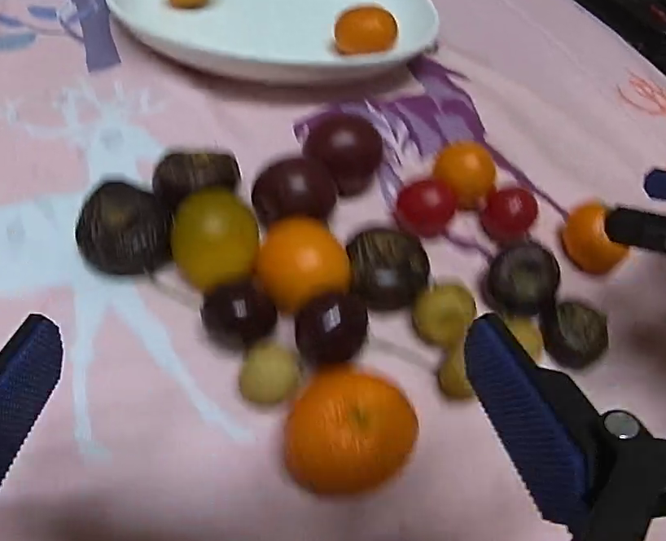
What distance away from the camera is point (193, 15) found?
1.091 feet

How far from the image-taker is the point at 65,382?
16.8 cm

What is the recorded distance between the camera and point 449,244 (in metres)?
0.254

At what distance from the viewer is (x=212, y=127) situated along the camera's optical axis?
26.5 cm

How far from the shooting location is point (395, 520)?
16.7 centimetres

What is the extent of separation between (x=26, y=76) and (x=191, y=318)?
0.208 metres

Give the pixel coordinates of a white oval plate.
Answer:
(269, 52)

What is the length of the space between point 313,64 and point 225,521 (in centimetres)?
22.7

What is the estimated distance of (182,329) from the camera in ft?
0.639

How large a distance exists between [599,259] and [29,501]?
28.3 centimetres

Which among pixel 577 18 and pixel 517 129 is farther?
pixel 577 18

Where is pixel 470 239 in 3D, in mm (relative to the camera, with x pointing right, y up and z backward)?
(73, 14, -259)

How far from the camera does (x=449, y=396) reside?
0.658ft

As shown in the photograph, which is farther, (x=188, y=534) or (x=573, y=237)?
(x=573, y=237)

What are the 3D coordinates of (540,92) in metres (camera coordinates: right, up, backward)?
(0.173, 0.136, -0.365)

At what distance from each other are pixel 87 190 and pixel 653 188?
312mm

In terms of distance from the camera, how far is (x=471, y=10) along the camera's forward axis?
43.6 centimetres

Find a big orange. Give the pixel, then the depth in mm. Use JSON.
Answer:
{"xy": [351, 433], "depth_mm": 152}

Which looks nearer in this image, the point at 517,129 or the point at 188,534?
the point at 188,534
